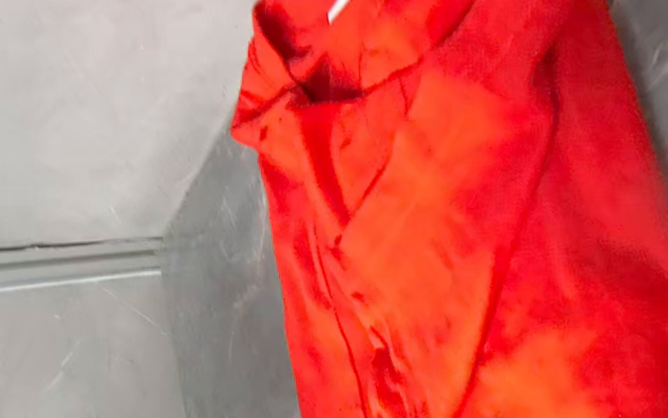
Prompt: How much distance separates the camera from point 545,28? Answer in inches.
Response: around 6.0 inches

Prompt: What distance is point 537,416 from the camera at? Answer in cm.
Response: around 16.5 centimetres

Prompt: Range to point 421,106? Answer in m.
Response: around 0.193 metres

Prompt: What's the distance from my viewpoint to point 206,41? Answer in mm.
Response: around 399 millimetres

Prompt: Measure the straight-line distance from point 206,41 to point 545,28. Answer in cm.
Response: around 28.7 centimetres

